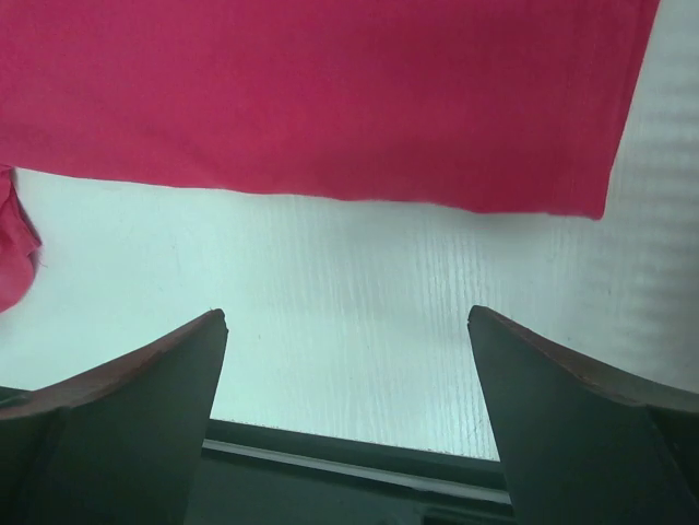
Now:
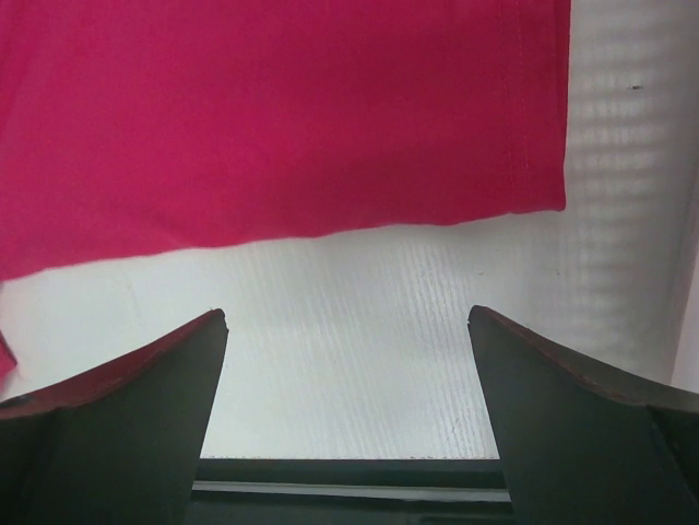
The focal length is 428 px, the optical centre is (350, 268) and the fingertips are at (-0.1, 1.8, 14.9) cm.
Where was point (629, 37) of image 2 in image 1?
out of view
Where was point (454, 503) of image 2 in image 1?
[463, 499]
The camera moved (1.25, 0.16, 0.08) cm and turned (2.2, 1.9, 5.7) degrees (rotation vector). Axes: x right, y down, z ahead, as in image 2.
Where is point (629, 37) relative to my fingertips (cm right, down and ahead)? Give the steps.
Match in image 1: out of view, so can't triangulate
Estimated depth ≈ 16.2 cm
Right of the camera ≈ 10.7 cm
Down from the camera ≈ -8.8 cm
From the fingertips = (right, down, depth) − fingertips = (10.7, -8.8, 16.2) − (-0.1, 1.8, 14.9) = (10.8, -10.6, 1.3) cm
Would closing now pinch that exact spot? no
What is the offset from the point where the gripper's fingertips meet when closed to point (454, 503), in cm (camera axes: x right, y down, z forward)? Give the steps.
Match in image 1: (463, 499)
Lens distortion: small
Without the rotation = (463, 499) rotated by (-2.2, -1.9, -5.7) degrees = (474, 506)
Parallax in x = 474 − 454 = 20 px
Pixels from centre = 474 − 350 = 124 px
Depth = (focal length × move right − pixels from centre × move ahead) ÷ parallax = (428 × 1.25 − 124 × 0.08) ÷ 20 = (535 − 9.92) ÷ 20 = 525.08 ÷ 20 = 26.3 cm
Right of the camera ≈ 6.4 cm
Down from the camera ≈ 14.7 cm
From the fingertips = (right, down, depth) − fingertips = (6.4, 14.7, 26.3) − (-0.1, 1.8, 14.9) = (6.5, 12.9, 11.4) cm
Would closing now pinch that exact spot? no
